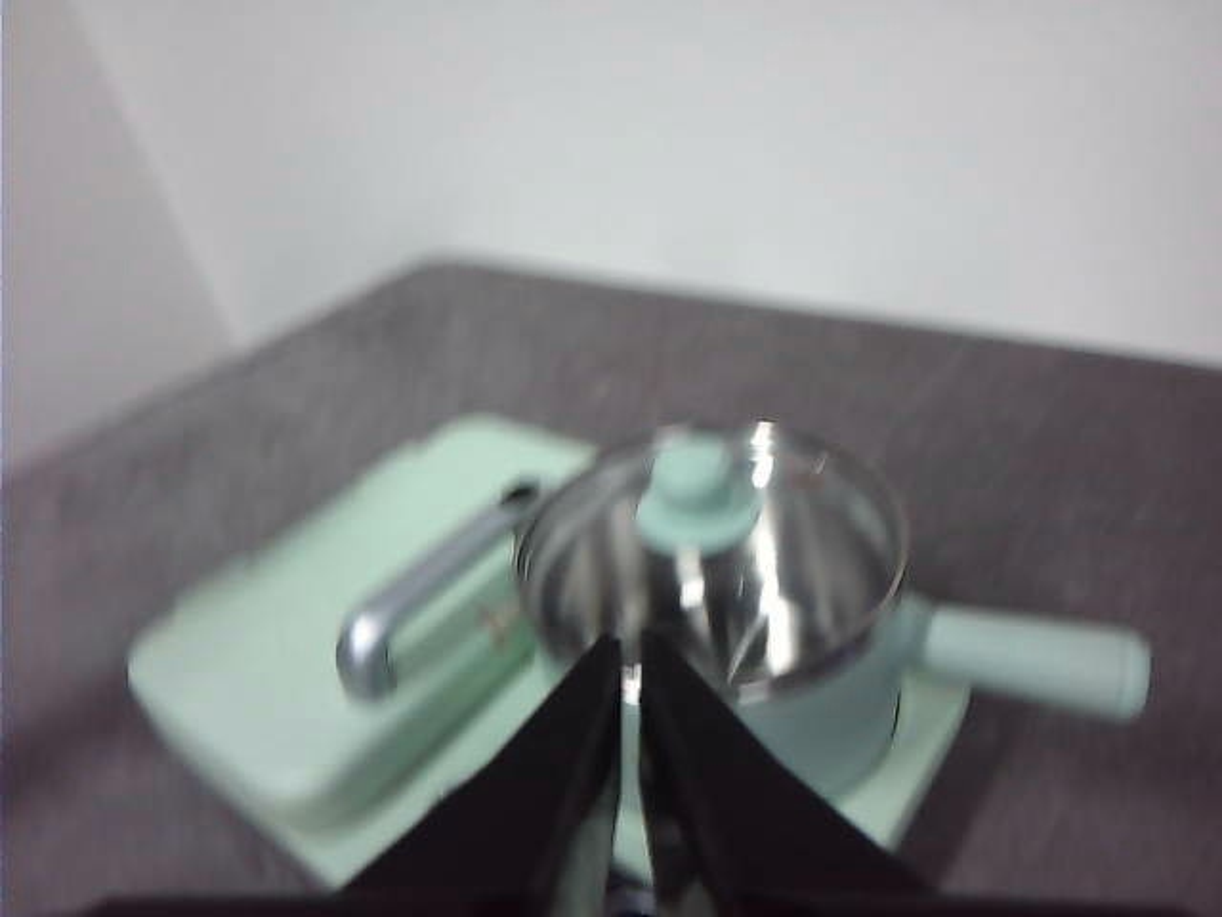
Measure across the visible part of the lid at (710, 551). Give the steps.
Actual size ≈ 15.6 cm
Opposite edges: (537, 514), (895, 591)
Size in pixels = √((895 − 537)² + (591 − 514)²) = 366 px
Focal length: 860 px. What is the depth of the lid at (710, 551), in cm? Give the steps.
Distance from the camera = focal length × actual size / size in pixels = 860 × 15.6 / 366 = 36.7 cm
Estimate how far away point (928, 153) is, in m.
0.69
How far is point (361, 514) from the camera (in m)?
0.50
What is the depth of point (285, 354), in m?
0.92
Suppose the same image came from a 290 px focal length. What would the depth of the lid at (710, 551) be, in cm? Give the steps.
Distance from the camera = focal length × actual size / size in pixels = 290 × 15.6 / 366 = 12.4 cm
